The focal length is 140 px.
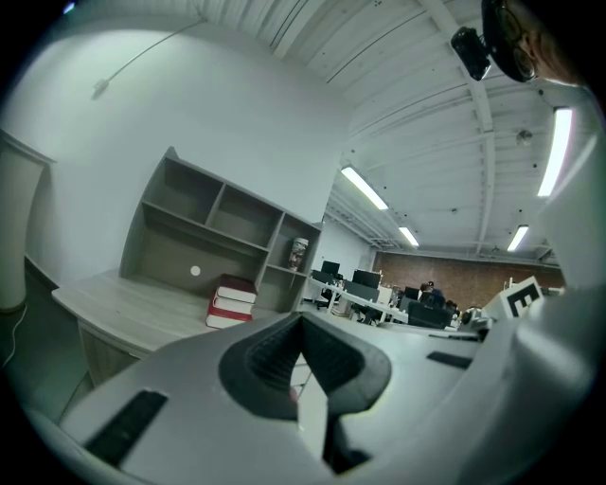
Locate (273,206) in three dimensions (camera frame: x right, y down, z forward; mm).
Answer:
(-139, -177, 667)

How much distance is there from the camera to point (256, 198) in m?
0.63

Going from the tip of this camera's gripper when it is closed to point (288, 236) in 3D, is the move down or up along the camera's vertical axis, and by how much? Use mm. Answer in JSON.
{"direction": "up", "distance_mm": 92}

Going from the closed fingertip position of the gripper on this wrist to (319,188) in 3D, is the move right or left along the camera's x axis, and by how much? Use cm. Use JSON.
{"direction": "right", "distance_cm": 11.7}

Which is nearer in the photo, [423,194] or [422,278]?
[423,194]

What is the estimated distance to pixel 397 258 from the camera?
442.2 centimetres

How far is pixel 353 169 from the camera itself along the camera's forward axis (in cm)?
169.8

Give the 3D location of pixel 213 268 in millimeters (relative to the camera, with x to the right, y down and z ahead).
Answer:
(-450, 132, 655)

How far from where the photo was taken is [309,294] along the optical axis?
11.523 ft

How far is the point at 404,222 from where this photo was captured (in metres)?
3.17

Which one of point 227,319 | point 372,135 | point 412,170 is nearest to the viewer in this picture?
point 227,319

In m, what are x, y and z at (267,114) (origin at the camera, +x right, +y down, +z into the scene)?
(-0.230, -0.857, 0.748)

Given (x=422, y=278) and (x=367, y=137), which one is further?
(x=422, y=278)

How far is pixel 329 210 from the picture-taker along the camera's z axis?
3.76 meters

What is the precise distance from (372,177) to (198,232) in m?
2.62

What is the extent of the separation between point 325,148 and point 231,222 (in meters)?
0.90

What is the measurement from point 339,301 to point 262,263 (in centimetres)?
274.3

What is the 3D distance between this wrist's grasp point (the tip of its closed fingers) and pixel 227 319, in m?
0.48

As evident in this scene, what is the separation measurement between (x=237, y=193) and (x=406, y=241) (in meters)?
4.85

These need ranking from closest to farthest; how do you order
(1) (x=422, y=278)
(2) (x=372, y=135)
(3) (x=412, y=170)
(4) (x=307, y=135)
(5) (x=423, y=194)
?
(4) (x=307, y=135) < (2) (x=372, y=135) < (3) (x=412, y=170) < (5) (x=423, y=194) < (1) (x=422, y=278)

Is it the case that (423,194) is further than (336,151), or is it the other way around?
(423,194)

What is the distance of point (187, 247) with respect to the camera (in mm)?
590

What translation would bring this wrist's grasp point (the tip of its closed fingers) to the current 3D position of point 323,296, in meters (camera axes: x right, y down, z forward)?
(0.530, 1.323, 3.359)

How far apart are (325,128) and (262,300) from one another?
4.509ft

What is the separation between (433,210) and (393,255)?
2.61 metres

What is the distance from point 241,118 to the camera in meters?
0.67

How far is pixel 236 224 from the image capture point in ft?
2.31
